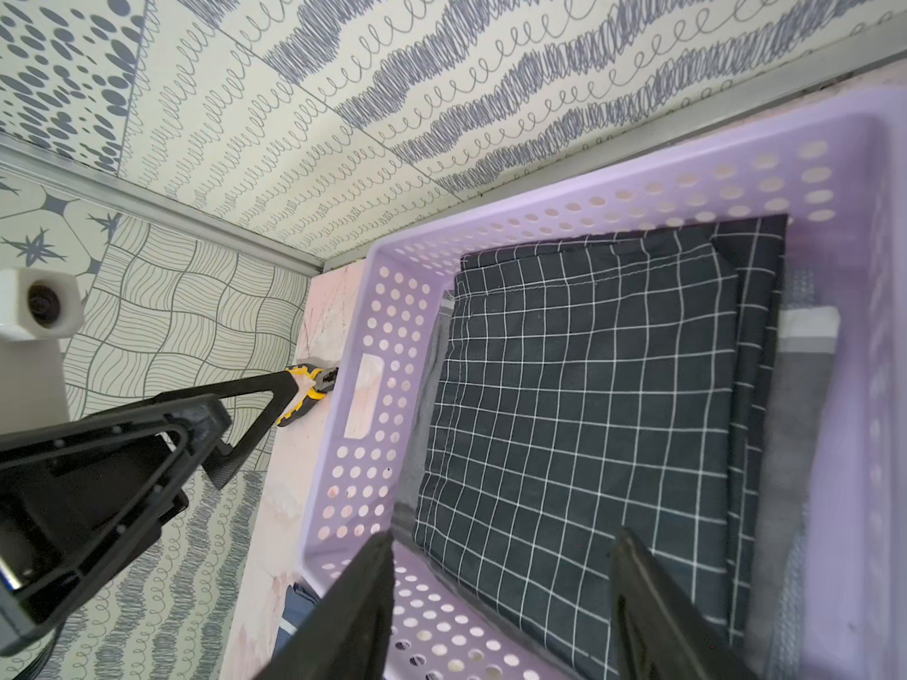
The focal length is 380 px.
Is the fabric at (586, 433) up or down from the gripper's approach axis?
The gripper should go down.
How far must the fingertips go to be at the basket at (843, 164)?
7.0in away.
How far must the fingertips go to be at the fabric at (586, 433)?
5.2in away.
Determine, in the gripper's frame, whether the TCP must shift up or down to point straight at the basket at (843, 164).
Shift up.
